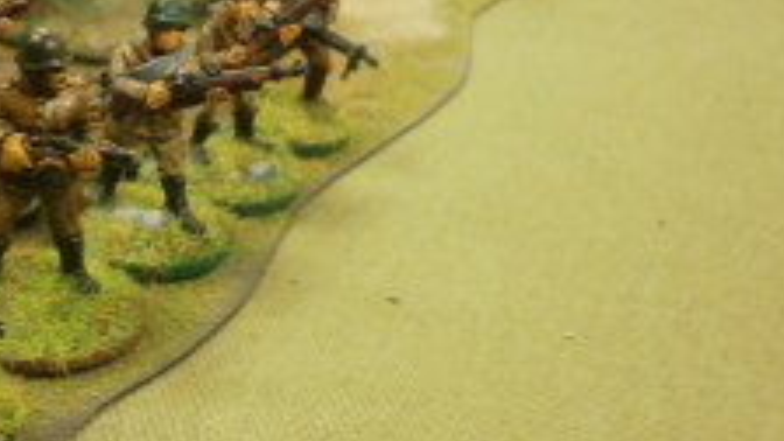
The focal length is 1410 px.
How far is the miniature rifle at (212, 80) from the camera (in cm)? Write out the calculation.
Edge pixels: (105, 91), (301, 68)
True size ≈ 2.8 cm
Size in the image = √((301 − 105)² + (91 − 68)²) = 197 px
Depth = focal length × true size ÷ size in the image = 1410 × 2.8 ÷ 197 = 20.0 cm
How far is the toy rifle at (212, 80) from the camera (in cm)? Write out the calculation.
Edge pixels: (105, 91), (301, 68)
True size ≈ 2.8 cm
Size in the image = √((301 − 105)² + (91 − 68)²) = 197 px
Depth = focal length × true size ÷ size in the image = 1410 × 2.8 ÷ 197 = 20.0 cm
